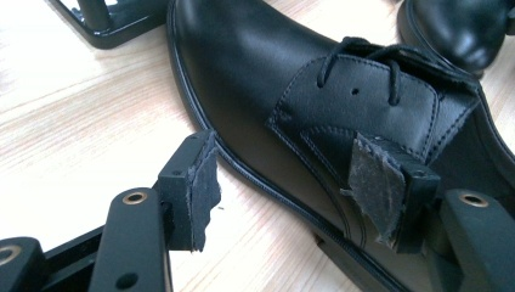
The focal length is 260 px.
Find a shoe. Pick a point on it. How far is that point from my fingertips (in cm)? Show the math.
Where the fingertips would meet: pixel (281, 150), depth ≈ 11.2 cm
Shoe: pixel (349, 121), depth ≈ 12.2 cm
Forward = object depth − fingertip depth = 12.2 − 11.2 = 1.0 cm
Right of the fingertips ≈ 3.2 cm
Down from the fingertips ≈ -1.4 cm
Straight-line distance = √(forward² + right² + down²) = √(1.0² + 3.2² + (-1.4)²) = 3.6 cm
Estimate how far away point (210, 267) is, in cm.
15.6
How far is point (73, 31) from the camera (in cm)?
19.8
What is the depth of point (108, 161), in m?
0.166
